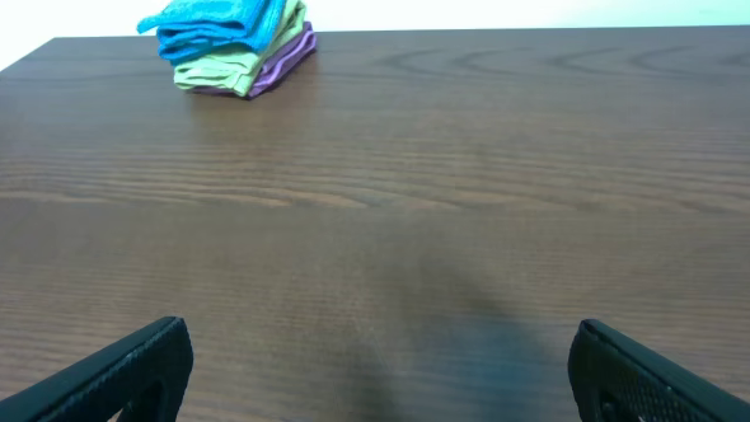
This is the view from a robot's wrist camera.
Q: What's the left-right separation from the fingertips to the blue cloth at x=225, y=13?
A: left: 15.1cm
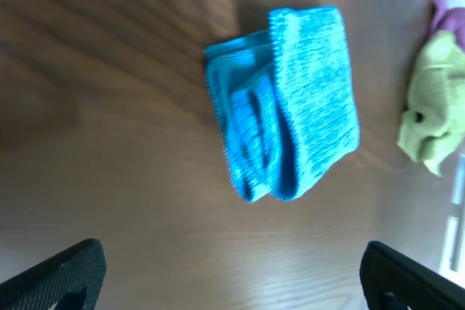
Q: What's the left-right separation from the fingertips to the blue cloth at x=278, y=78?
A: right: 3.0cm
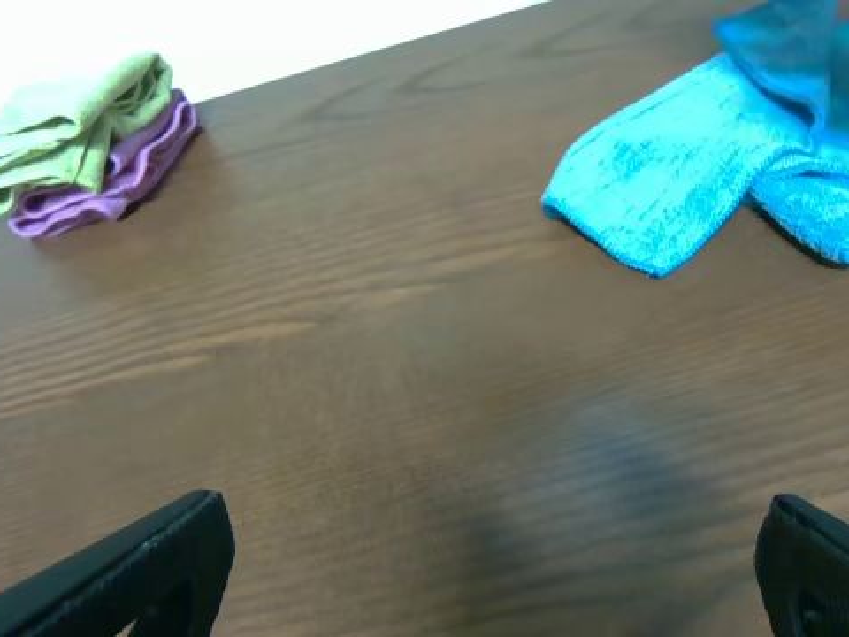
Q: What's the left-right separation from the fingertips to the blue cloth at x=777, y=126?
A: right: 16.5cm
